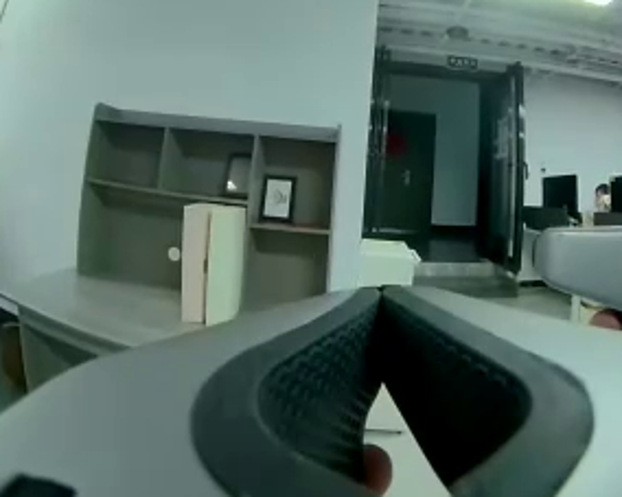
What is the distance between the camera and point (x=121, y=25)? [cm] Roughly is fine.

Around 107 centimetres.

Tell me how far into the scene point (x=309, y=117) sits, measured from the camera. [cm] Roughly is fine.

It's roughly 107 centimetres from the lens.

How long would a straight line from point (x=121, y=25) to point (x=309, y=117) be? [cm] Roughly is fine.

Roughly 89 centimetres.

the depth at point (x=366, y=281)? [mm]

About 1583 millimetres from the camera.

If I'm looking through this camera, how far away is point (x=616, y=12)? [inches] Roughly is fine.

It's 68 inches away.

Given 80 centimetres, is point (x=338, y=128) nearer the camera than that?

no

